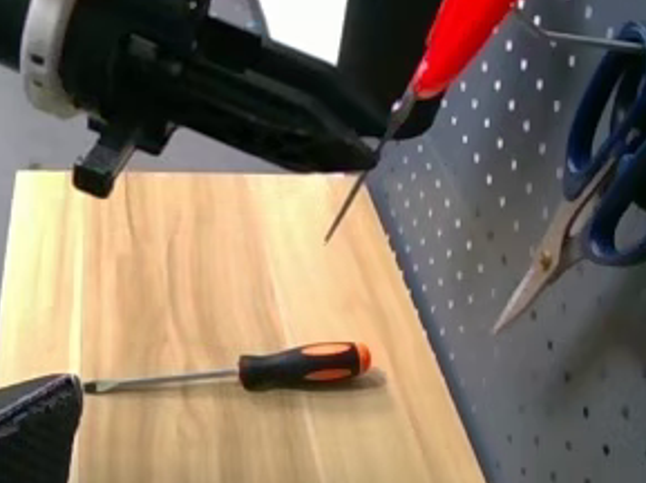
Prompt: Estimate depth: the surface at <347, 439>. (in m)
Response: 0.528 meters

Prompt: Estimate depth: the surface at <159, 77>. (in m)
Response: 0.315 meters

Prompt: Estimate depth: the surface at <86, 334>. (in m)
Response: 0.572 meters

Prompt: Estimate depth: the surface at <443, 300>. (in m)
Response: 0.606 meters

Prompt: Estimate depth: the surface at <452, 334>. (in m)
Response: 0.586 meters

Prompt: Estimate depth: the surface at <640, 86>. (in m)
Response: 0.319 meters

